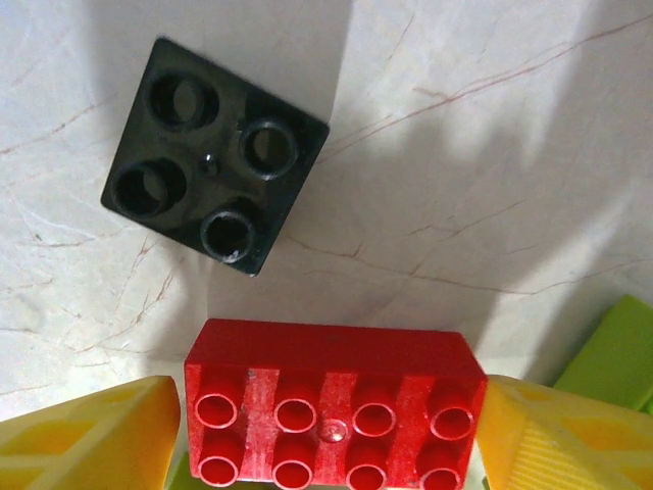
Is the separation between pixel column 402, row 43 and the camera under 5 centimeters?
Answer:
nope
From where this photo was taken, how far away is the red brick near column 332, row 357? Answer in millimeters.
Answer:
86 millimeters
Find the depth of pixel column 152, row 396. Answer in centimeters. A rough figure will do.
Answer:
8 centimeters
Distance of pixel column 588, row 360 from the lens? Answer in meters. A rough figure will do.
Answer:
0.10 meters
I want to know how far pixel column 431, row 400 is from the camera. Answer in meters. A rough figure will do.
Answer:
0.08 meters
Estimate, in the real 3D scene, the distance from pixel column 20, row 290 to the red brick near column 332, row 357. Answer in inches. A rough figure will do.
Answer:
3 inches
